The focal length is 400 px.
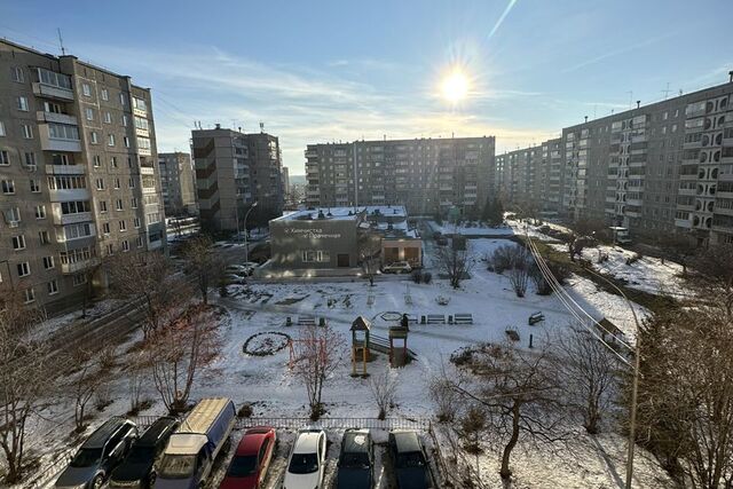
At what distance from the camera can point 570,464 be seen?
1345 centimetres

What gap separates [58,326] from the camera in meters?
27.6

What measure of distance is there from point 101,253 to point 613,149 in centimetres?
8010

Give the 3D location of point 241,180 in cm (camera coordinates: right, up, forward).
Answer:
(-2286, 1169, 7219)

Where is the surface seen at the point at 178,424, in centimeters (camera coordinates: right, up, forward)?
(-718, -686, 1510)

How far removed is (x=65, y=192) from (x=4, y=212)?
496 cm

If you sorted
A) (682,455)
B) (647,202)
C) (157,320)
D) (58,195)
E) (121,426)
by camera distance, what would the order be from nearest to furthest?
(682,455)
(121,426)
(157,320)
(58,195)
(647,202)

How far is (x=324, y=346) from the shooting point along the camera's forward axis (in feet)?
61.0

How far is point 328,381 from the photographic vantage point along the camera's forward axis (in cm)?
1961

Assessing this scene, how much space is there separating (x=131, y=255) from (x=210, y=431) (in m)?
22.9

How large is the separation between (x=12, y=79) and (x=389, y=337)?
106 ft

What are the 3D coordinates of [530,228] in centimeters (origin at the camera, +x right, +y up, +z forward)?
(3089, 301, 7444)

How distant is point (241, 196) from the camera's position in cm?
7194

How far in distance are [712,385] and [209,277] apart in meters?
32.5

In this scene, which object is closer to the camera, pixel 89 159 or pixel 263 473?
pixel 263 473

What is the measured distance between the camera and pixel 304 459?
12.9m

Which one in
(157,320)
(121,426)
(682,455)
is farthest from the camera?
(157,320)

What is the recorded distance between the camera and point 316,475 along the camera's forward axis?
12.5 meters

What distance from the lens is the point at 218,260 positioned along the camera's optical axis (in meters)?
37.4

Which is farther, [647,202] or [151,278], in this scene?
[647,202]

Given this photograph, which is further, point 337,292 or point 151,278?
point 337,292

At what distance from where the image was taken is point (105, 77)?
36.8 metres

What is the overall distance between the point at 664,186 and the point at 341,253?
5040 centimetres
